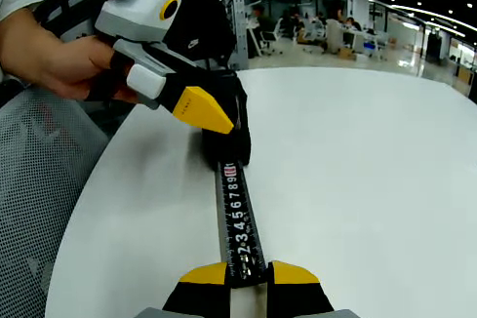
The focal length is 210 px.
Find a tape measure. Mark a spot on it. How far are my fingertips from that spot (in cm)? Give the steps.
Where the fingertips would meet: at (257, 251), depth ≈ 12.5 cm
Tape measure: at (244, 253), depth ≈ 11.5 cm
Ahead = object depth − fingertip depth = 11.5 − 12.5 = -1.0 cm
Right of the fingertips ≈ -0.8 cm
Down from the fingertips ≈ -0.4 cm
Distance = √(ahead² + right² + down²) = √((-1.0)² + (-0.8)² + (-0.4)²) = 1.3 cm
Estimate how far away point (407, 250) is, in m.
0.120
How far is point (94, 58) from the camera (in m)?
0.127
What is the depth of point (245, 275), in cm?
10.4
